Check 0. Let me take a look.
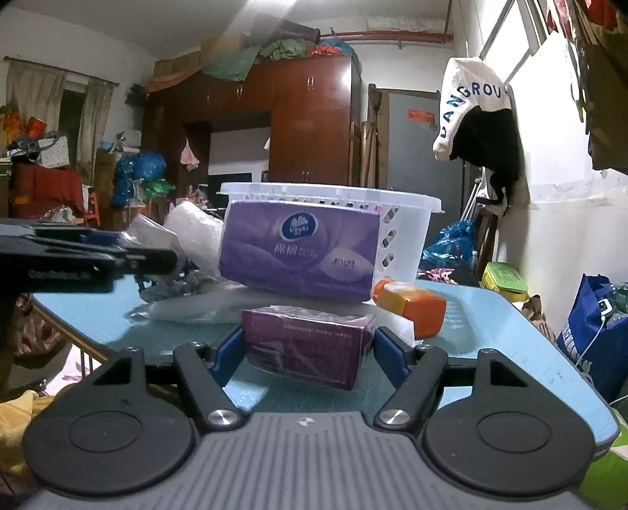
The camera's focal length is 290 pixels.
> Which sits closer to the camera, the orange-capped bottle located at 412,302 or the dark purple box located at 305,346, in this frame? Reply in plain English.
Of the orange-capped bottle located at 412,302 and the dark purple box located at 305,346, the lower depth value goes to the dark purple box.
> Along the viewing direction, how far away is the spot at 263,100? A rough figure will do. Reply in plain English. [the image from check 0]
The distance between the lens and the spot at 263,100 is 2573 mm.
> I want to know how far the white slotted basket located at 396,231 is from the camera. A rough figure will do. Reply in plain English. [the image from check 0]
The scene depth at the white slotted basket located at 396,231 is 303 mm.
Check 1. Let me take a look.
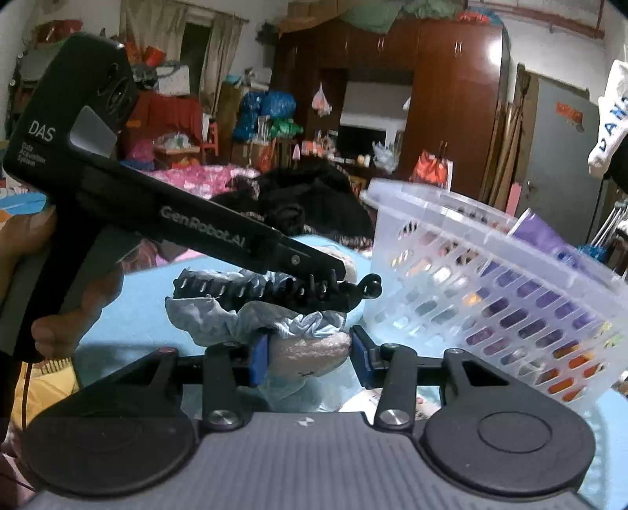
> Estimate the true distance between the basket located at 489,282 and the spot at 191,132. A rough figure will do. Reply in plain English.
The straight-line distance between the basket located at 489,282 and the spot at 191,132 is 3223 mm.
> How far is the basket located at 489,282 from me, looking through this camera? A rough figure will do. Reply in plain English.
The estimated depth of the basket located at 489,282 from the camera is 175 mm.
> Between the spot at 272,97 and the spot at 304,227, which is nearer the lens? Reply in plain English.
From the camera's viewpoint, the closer of the spot at 304,227 and the spot at 272,97 is the spot at 304,227.
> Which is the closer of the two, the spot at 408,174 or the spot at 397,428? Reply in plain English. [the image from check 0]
Comparing how far the spot at 408,174 and the spot at 397,428 are from the camera, the nearer is the spot at 397,428.
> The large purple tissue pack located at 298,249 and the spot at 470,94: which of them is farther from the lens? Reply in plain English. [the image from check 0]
Of the large purple tissue pack located at 298,249 and the spot at 470,94, the camera is farther from the spot at 470,94.
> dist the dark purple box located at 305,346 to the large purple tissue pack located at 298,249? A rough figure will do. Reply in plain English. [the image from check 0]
The distance from the dark purple box located at 305,346 to the large purple tissue pack located at 298,249 is 94 mm.
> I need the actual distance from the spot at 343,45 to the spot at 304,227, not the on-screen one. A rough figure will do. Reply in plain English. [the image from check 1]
Taking depth into account, the spot at 343,45 and the spot at 304,227 are 2474 mm apart.
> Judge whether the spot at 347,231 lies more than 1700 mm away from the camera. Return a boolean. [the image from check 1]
false
